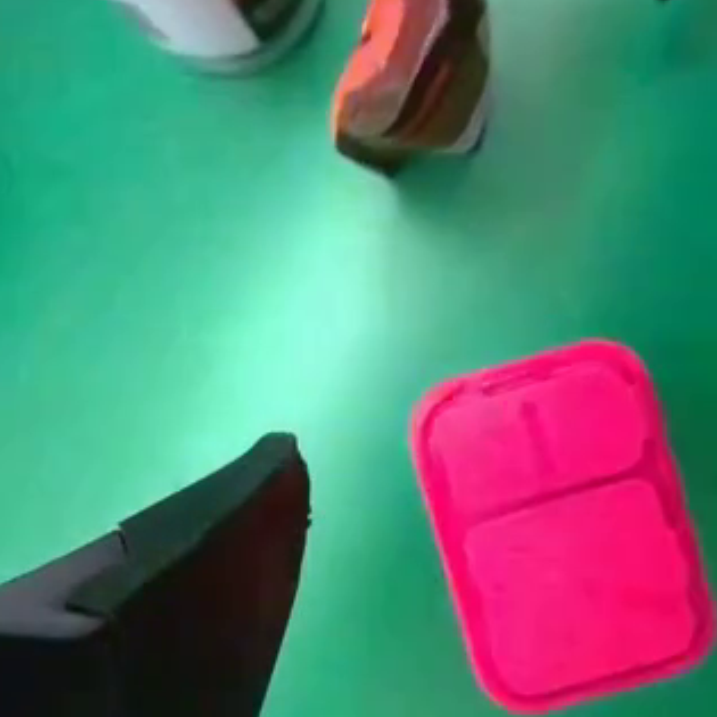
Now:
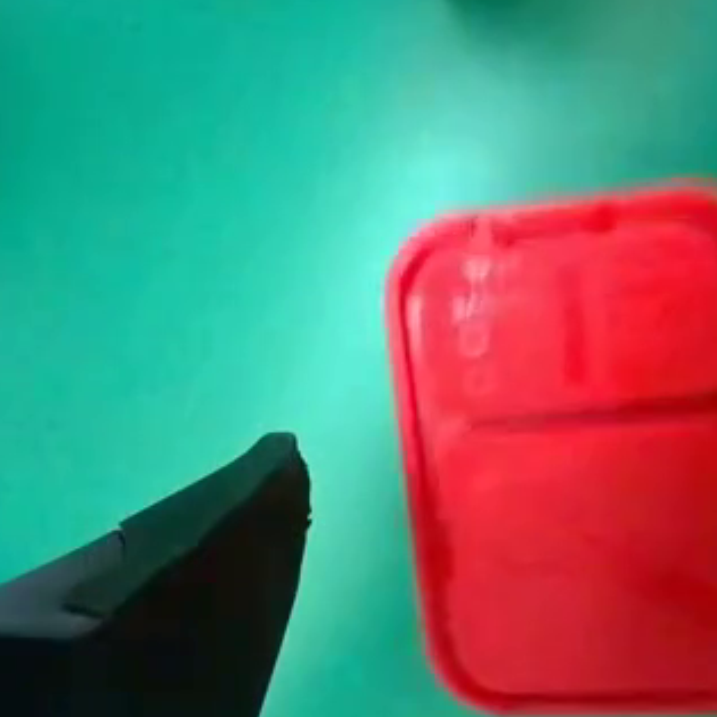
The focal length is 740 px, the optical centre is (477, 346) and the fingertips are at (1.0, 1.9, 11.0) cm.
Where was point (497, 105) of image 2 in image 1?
[435, 278]
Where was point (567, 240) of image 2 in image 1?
[525, 386]
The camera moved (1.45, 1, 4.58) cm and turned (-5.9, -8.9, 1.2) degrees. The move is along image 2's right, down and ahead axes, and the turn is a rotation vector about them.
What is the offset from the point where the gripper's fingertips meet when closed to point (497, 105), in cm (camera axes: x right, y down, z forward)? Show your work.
In image 1: (435, 278)
Lens distortion: small
Without the rotation = (435, 278) rotated by (5.9, 8.9, -1.2) degrees = (548, 199)
Disparity in y = 199 - 105 = 94 px
Pixels from centre = 199 - 346 = -147 px
Depth = (focal length * move down - pixels from centre * move ahead) / disparity = (740 * 1 - (-147) * 4.58) / 94 = (740 - (-673.26)) / 94 = 1413.26 / 94 = 15.0 cm
Right of the camera = (x - centre x) * depth / focal length = (497 - 477) * 15.0 / 740 = 0.4 cm
Down from the camera = (y - centre y) * depth / focal length = (105 - 346) * 15.0 / 740 = -4.9 cm
From the fingertips = (right, down, depth) - fingertips = (0.4, -4.9, 15.0) - (1.0, 1.9, 11.0) = (-0.6, -6.8, 4.0) cm
Would closing now pinch that exact spot? no
